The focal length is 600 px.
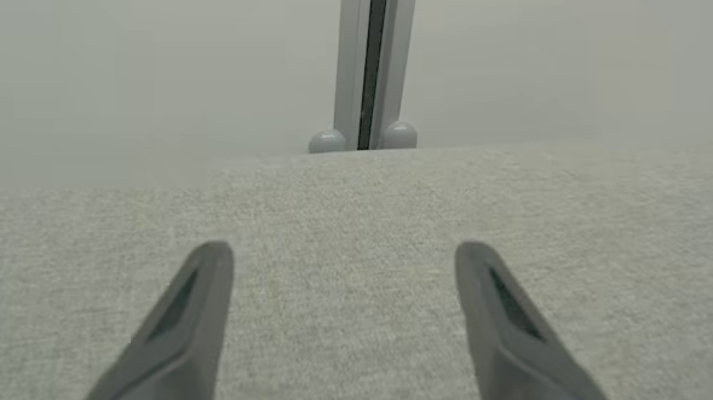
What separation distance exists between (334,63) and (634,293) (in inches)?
17.66

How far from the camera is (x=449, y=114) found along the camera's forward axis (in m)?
0.660

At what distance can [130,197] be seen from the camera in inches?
8.69

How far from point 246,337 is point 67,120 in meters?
0.456

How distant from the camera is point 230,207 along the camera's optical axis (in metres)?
0.214

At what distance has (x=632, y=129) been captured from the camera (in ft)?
2.417

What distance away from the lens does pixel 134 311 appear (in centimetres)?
15.4

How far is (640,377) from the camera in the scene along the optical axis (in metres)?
0.140

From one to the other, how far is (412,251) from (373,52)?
0.455 m

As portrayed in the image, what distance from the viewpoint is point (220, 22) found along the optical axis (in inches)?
20.73

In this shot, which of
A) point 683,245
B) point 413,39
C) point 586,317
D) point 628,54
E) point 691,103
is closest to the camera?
point 586,317

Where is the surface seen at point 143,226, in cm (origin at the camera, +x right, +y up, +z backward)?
(-7.2, -0.9, -19.8)

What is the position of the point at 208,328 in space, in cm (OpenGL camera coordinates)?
(-2.2, -1.9, -8.6)

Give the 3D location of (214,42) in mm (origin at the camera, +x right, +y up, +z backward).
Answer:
(-129, 141, -533)

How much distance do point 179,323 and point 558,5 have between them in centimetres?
63.1

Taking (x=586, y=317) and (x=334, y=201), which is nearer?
(x=586, y=317)

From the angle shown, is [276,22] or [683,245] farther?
[276,22]

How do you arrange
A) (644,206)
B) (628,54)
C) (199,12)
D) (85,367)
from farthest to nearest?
(628,54) > (199,12) > (644,206) > (85,367)

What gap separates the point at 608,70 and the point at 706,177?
467mm

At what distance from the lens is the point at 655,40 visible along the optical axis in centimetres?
67.9

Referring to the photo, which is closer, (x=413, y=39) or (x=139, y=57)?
(x=139, y=57)

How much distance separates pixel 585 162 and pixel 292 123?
368mm

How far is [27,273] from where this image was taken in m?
0.169
